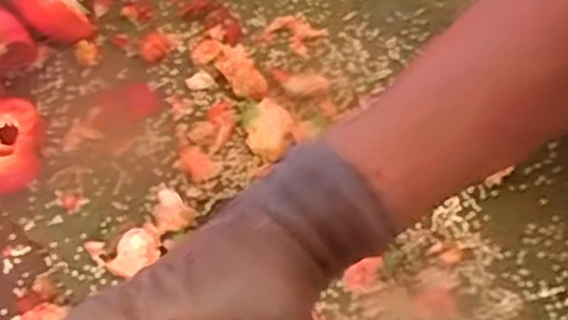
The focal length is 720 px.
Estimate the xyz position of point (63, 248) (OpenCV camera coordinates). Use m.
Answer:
(-0.159, 0.064, 0.516)

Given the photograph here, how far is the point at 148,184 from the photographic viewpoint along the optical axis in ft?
1.792

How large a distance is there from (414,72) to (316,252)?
3.84 inches

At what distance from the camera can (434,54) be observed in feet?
1.148

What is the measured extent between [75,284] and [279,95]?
8.79 inches

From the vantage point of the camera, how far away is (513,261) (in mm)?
533

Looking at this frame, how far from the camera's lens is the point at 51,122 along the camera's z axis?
579 millimetres

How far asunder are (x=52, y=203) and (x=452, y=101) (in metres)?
0.319

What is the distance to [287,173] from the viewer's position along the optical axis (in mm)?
335

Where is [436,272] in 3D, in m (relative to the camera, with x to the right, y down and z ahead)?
(0.104, 0.077, 0.519)

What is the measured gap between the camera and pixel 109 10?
2.156 feet

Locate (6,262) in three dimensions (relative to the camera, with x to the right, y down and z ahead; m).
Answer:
(-0.200, 0.073, 0.512)

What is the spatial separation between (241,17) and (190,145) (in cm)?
15.1

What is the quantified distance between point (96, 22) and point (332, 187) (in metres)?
0.379

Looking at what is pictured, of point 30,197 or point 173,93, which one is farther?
point 173,93

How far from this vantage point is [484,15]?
0.348 m

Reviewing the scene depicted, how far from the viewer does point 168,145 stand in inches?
22.23

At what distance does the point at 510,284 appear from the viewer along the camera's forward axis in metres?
0.524

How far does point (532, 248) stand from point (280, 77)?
9.22 inches
